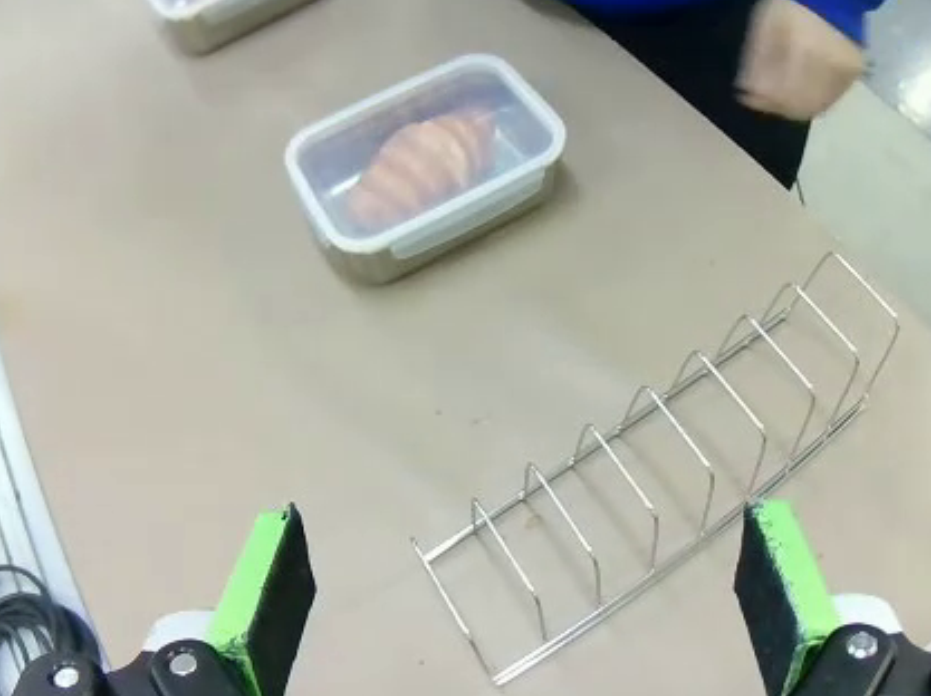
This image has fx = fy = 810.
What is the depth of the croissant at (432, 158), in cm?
63.9
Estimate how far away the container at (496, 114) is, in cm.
60.7
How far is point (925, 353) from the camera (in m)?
0.513
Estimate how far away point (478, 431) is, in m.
0.520
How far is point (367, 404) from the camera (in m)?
0.538
